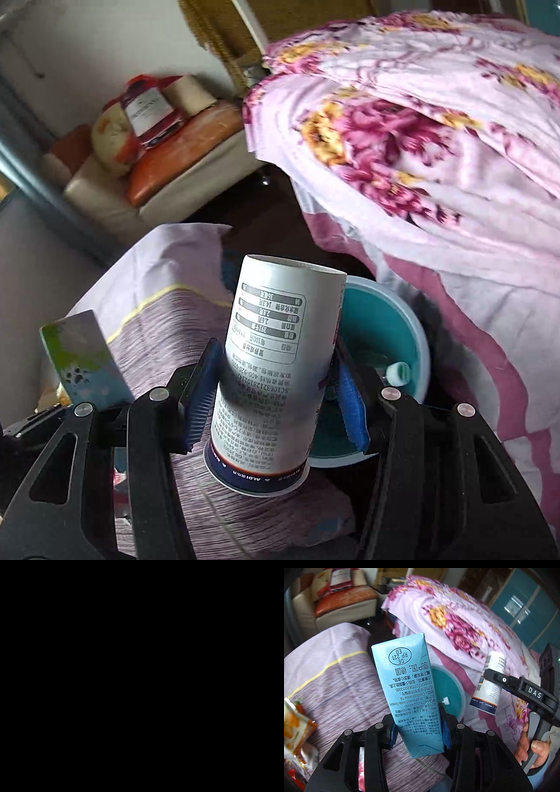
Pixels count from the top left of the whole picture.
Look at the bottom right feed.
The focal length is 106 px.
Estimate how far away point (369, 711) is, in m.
0.196
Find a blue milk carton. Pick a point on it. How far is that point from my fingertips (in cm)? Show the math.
Where the fingertips would meet: at (419, 707), depth ≈ 13.1 cm
Blue milk carton: at (411, 692), depth ≈ 8.1 cm
Ahead = object depth - fingertip depth = 8.1 - 13.1 = -5.0 cm
Right of the fingertips ≈ -0.6 cm
Down from the fingertips ≈ -2.6 cm
Straight-line distance = sqrt(ahead^2 + right^2 + down^2) = sqrt((-5.0)^2 + (-0.6)^2 + (-2.6)^2) = 5.7 cm
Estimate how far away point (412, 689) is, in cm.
8.0
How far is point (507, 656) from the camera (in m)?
0.328
